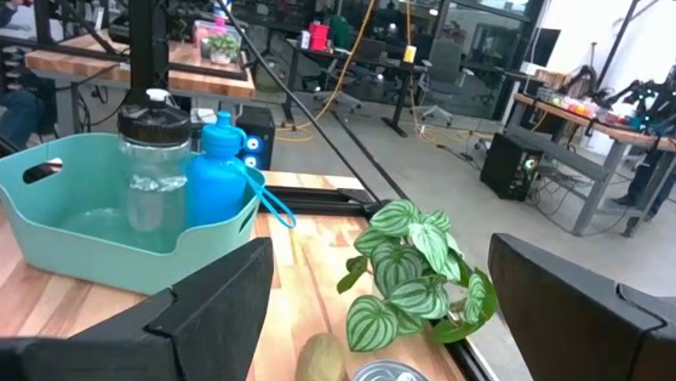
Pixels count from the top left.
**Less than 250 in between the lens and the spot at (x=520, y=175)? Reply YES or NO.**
YES.

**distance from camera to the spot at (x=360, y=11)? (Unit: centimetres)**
441.7 cm.

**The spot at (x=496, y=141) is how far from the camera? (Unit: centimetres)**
347.9 cm.

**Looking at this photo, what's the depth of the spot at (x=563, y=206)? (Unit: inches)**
130.9 in.

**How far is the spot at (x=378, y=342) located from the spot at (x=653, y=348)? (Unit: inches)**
14.8 in.

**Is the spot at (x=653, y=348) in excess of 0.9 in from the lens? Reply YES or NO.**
YES.

